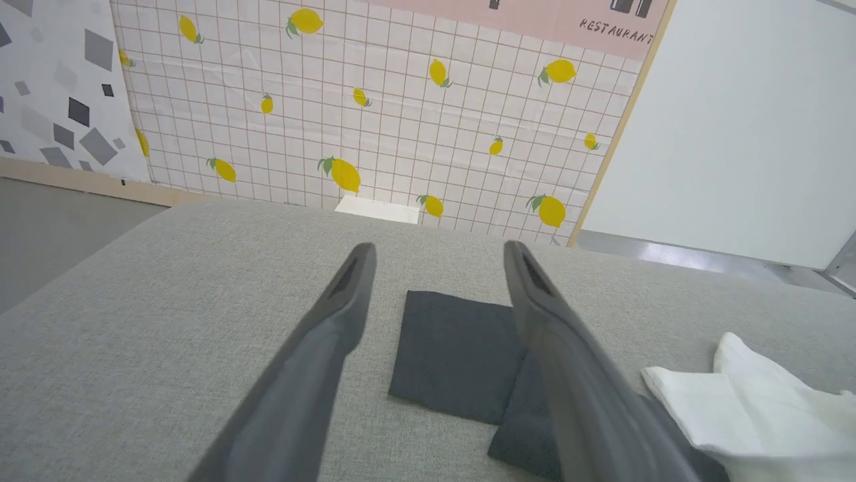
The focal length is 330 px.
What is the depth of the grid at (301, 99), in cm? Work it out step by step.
True size ≈ 123.3 cm
Edge pixels: (125, 74), (607, 144)
Size in the image = sqrt((607 - 125)^2 + (144 - 74)^2) = 487 px
Depth = focal length * true size / size in the image = 330 * 123.3 / 487 = 83.6 cm
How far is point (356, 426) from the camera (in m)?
0.187
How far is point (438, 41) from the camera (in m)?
0.740
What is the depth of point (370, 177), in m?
0.905
